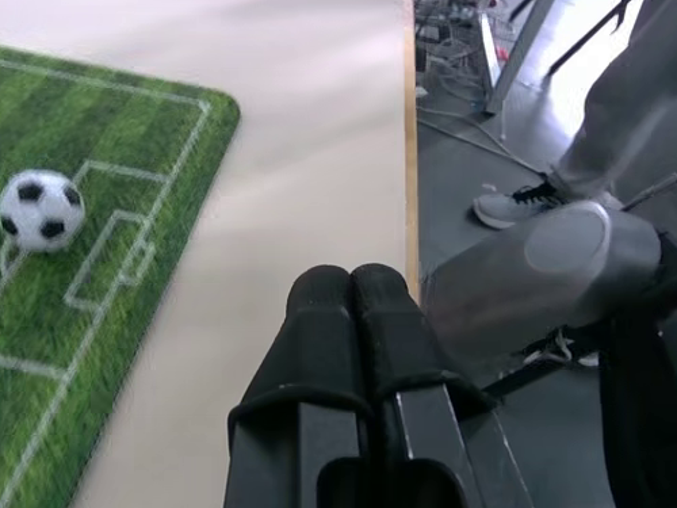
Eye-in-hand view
Camera distance of the spot at (364, 27), in centimeters? Reply in plain English. Answer: About 28.2 cm from the camera.
Camera distance of the spot at (119, 226), in centimeters? Reply in plain English. Answer: About 15.5 cm from the camera.
Camera distance of the spot at (153, 495), in centimeters? Reply in plain English. Answer: About 10.6 cm from the camera.
Camera distance of the spot at (387, 0), in centimeters? Reply in plain English. Answer: About 31.1 cm from the camera.
Camera distance of the spot at (150, 305), in centimeters? Reply in plain English. Answer: About 13.7 cm from the camera.
